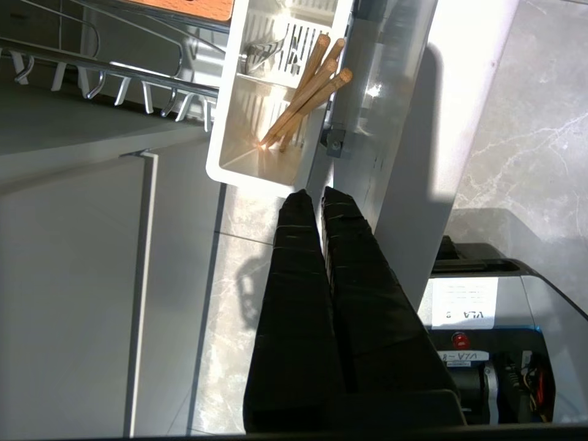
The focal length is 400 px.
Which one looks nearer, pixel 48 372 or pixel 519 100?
pixel 48 372

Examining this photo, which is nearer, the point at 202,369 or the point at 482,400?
the point at 482,400

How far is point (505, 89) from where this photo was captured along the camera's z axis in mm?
795

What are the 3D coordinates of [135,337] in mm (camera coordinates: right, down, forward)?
(-214, 157, 524)

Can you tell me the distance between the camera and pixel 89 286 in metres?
0.382

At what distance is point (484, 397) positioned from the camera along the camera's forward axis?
0.755 metres

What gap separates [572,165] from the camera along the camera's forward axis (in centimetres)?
82.7

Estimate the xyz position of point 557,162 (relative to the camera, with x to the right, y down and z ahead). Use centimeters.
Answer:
(54.6, -12.0, 82.9)

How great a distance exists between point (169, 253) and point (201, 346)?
0.525 meters

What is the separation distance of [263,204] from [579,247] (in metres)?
0.701

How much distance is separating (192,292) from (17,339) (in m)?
0.474

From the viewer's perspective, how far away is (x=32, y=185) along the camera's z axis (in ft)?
0.920

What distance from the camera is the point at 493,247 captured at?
890mm

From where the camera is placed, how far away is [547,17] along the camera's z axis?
2.439 feet

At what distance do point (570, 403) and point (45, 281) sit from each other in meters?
0.830

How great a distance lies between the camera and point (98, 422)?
0.463 meters

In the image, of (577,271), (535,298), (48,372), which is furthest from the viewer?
(577,271)
